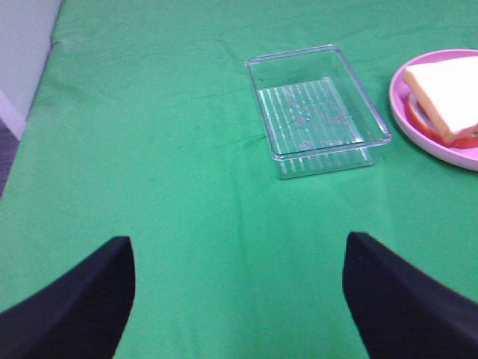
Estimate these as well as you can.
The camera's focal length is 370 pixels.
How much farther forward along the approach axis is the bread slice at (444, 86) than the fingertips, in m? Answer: 0.349 m.
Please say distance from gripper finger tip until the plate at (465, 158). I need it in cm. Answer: 38.4 cm.
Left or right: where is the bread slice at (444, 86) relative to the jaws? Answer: Right.
